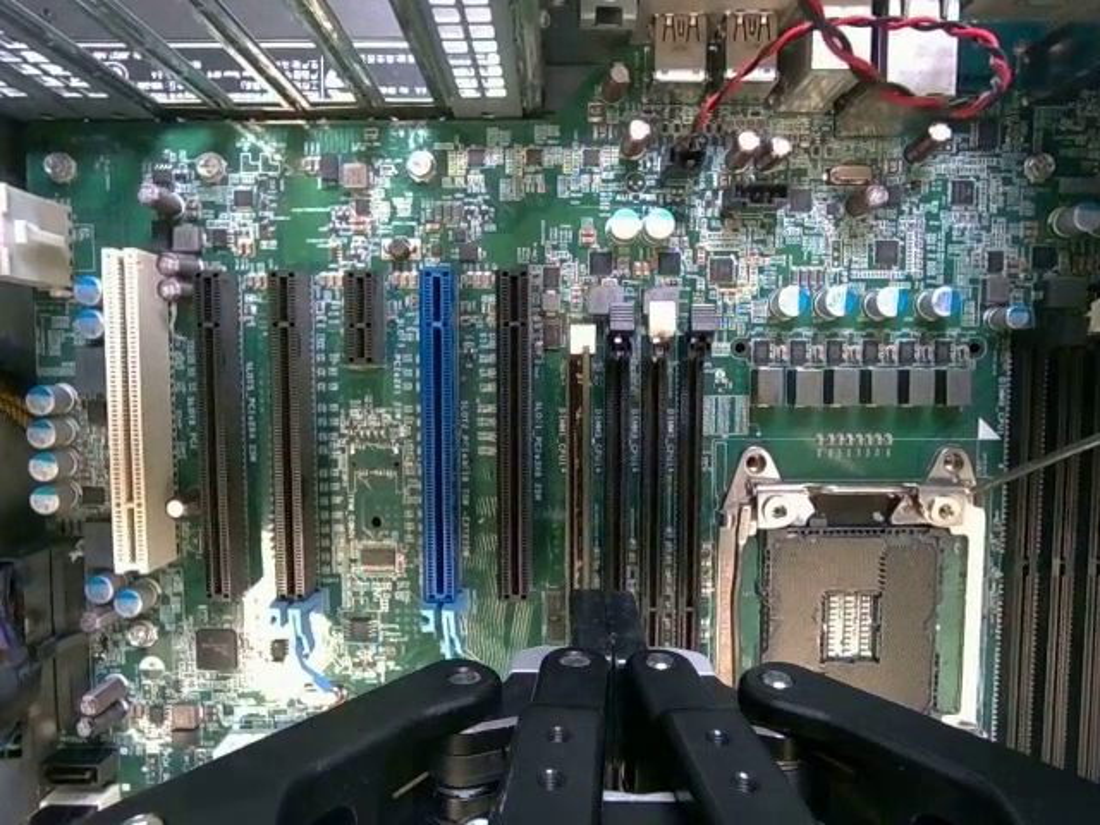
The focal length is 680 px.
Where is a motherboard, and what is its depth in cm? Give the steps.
Position in the image: (418, 382)
Edge pixels: (41, 443), (1010, 377)
Apparent size = sqrt((1010 - 41)^2 + (443 - 377)^2) = 971 px
Real size ≈ 27.2 cm
Depth = focal length * real size / apparent size = 680 * 27.2 / 971 = 19.0 cm
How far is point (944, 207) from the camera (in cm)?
18.8
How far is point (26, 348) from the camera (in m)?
0.189
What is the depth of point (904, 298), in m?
0.187
